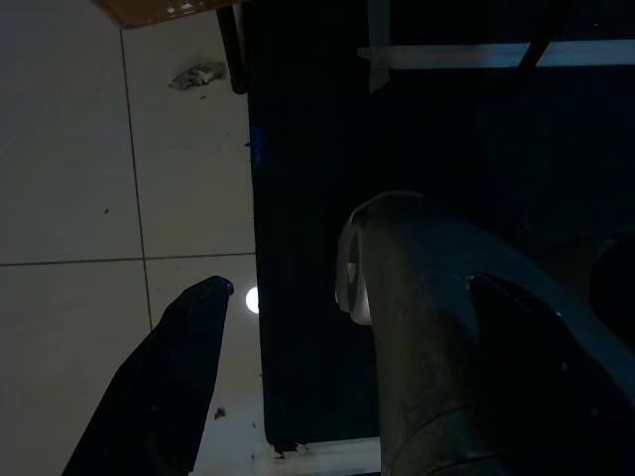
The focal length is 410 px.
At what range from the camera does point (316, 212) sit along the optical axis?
606 mm

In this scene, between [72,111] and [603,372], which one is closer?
[603,372]

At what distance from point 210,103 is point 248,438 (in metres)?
0.527

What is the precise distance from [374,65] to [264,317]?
0.410 meters

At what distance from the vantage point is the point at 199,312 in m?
0.090

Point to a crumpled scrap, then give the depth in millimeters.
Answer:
(197, 75), 581 millimeters

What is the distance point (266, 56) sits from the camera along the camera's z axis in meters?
0.574

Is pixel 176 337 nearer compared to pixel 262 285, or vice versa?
pixel 176 337

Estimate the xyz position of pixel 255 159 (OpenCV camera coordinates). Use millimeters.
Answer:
(-96, -115, 593)

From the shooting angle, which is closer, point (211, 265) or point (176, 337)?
point (176, 337)

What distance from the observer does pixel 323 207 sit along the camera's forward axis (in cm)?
60.5

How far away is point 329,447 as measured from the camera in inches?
25.88

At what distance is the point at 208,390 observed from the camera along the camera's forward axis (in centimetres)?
9.4

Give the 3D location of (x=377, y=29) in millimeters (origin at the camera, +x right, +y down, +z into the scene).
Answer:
(81, -297, 573)

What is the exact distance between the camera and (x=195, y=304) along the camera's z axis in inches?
3.52

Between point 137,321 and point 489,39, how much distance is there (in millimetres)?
681

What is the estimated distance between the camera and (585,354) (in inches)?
2.95

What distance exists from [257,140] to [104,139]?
0.747 ft
